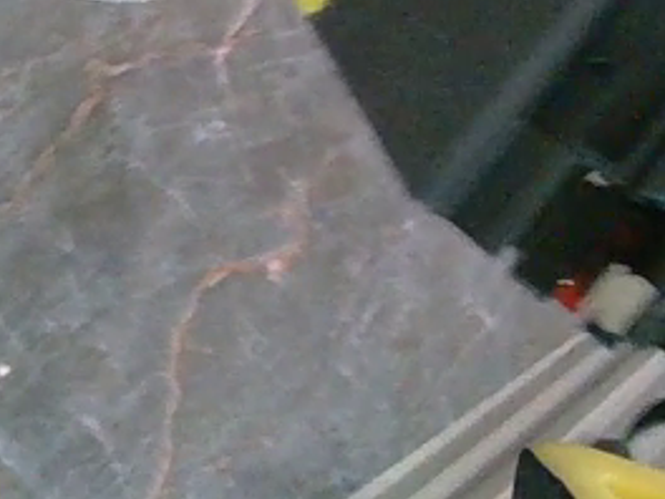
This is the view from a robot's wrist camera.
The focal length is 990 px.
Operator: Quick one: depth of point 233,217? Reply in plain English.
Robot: 28.8 centimetres, roughly.
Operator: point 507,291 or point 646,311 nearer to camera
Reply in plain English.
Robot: Closer: point 646,311
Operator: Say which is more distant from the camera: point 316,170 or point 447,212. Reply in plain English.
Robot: Probably point 316,170.
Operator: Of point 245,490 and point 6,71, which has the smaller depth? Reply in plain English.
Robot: Should be point 6,71.
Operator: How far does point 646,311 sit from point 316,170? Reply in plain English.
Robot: My estimate is 17.4 centimetres.
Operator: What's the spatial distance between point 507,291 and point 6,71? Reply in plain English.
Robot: 23.3 centimetres
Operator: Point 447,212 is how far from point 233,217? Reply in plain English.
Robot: The distance is about 14.1 centimetres.
